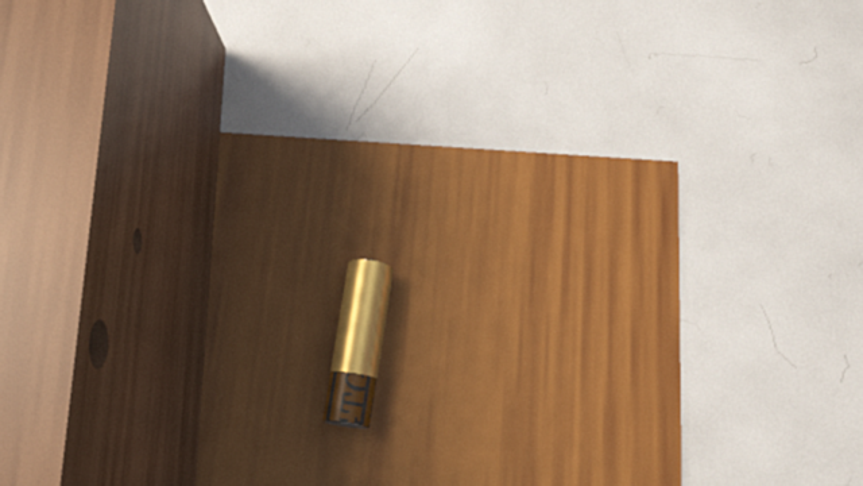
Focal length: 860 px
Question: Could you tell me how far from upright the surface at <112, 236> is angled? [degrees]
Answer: 0

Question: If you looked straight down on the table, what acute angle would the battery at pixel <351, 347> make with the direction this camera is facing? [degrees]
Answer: 9

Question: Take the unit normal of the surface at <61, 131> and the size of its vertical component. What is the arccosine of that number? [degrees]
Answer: 0

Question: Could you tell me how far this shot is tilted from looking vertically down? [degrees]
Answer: 17

